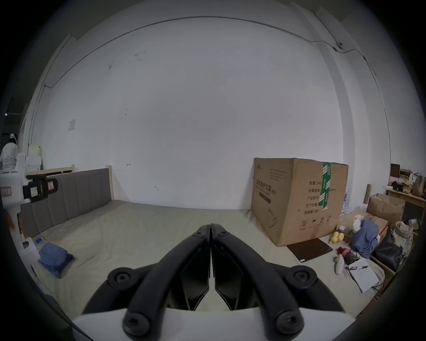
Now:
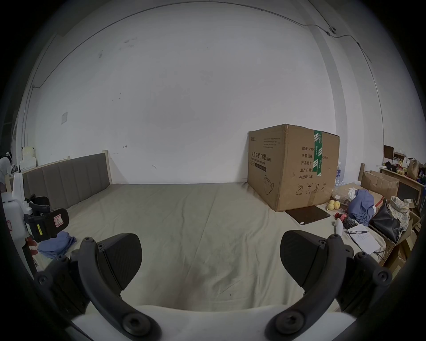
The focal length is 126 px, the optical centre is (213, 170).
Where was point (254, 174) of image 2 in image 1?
[258, 203]
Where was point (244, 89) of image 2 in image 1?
[251, 112]
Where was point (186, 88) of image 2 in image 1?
[193, 110]
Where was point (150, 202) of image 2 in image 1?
[149, 227]
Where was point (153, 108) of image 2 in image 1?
[158, 128]
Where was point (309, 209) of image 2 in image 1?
[312, 244]
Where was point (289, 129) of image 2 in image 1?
[298, 164]
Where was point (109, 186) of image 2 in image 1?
[111, 201]
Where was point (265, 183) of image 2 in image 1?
[268, 215]
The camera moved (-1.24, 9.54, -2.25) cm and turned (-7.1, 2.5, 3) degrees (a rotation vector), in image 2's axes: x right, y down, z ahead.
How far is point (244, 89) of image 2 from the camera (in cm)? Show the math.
Same point in image 1: (251, 112)
Lens distortion: too large to triangulate
Estimated depth ≈ 104.5 cm
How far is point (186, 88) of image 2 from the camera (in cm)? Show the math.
Same point in image 1: (193, 110)
Lens distortion: too large to triangulate
Estimated depth ≈ 101.6 cm
